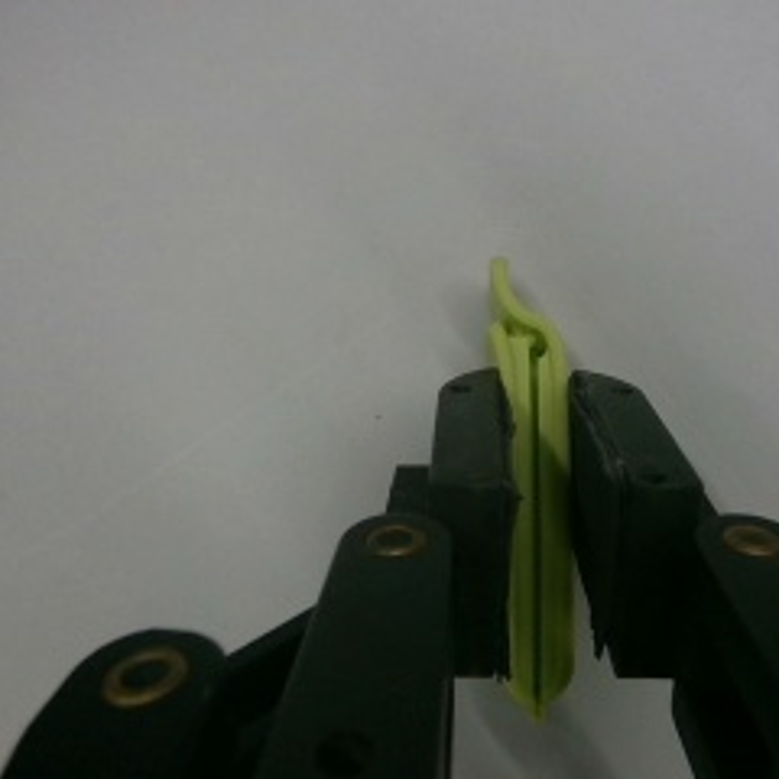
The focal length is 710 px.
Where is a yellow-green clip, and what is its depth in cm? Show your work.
Pixel: (533, 488)
Edge pixels: (526, 308), (548, 703)
Span in the image = √((548 - 526)² + (703 - 308)²) = 396 px
True span ≈ 5.4 cm
Depth = focal length × true span / span in the image = 710 × 5.4 / 396 = 9.7 cm
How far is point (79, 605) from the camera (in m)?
0.11
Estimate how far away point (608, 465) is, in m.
0.08
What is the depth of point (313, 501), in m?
0.11
